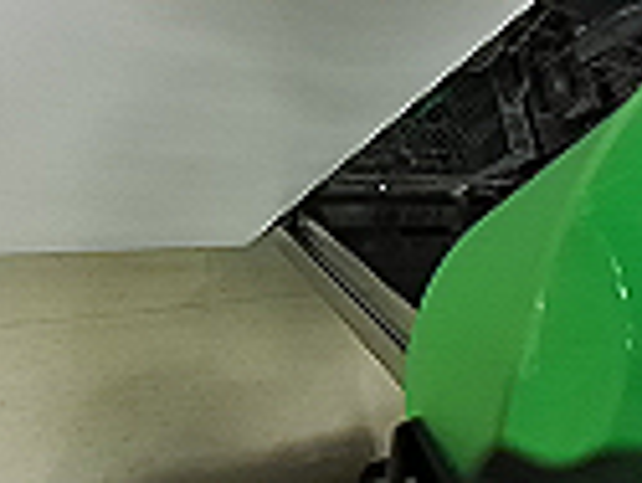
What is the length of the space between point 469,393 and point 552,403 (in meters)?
0.08

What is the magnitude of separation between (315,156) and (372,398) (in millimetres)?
684

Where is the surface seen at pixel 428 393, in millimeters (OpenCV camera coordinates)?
(29, 40, 123)

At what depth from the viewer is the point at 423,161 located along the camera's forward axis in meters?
1.02

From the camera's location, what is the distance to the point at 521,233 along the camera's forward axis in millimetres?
109

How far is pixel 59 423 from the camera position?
2.626 ft

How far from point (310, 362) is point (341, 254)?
1.303ft

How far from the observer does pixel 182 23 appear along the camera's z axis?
1.143ft

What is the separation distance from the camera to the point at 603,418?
0.583 feet

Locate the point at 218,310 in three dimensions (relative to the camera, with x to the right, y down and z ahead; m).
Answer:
(-0.208, 0.142, 0.969)

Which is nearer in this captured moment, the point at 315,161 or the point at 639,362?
the point at 639,362

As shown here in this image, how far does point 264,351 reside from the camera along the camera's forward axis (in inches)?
38.98

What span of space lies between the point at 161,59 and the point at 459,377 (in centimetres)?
36.0

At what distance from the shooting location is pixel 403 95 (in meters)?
0.49

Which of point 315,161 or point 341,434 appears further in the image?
point 341,434

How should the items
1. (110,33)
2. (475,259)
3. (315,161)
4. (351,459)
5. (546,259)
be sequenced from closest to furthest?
1. (546,259)
2. (475,259)
3. (110,33)
4. (315,161)
5. (351,459)

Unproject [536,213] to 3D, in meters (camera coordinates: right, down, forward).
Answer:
(0.051, -0.007, 0.107)

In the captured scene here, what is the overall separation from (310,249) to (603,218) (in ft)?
2.04

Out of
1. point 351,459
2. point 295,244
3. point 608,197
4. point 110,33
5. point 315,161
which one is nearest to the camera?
point 608,197

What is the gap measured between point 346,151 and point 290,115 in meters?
0.13

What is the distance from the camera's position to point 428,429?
0.382 ft

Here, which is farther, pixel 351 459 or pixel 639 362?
pixel 351 459

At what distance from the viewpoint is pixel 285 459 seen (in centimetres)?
94.7
